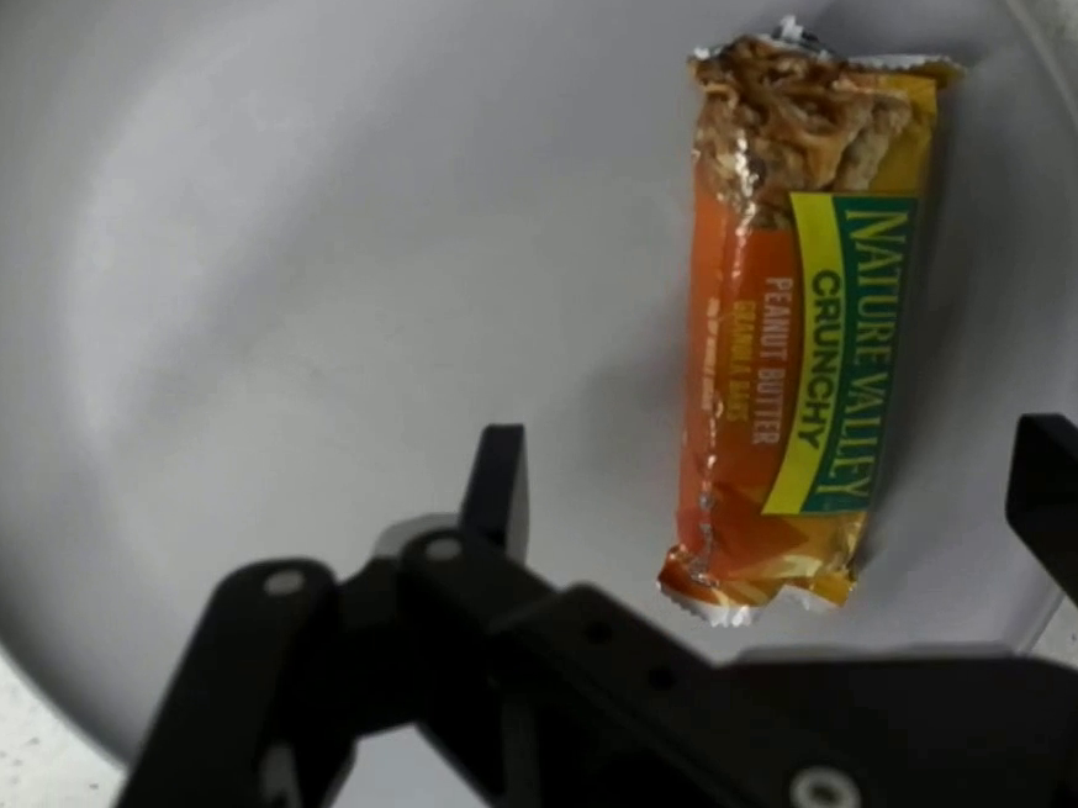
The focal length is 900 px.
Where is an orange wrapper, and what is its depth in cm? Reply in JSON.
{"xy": [814, 125], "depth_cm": 16.3}
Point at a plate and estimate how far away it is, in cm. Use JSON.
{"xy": [288, 207], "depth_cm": 19.3}
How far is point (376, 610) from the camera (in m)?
0.110
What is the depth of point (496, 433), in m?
0.150
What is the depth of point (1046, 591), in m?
0.212
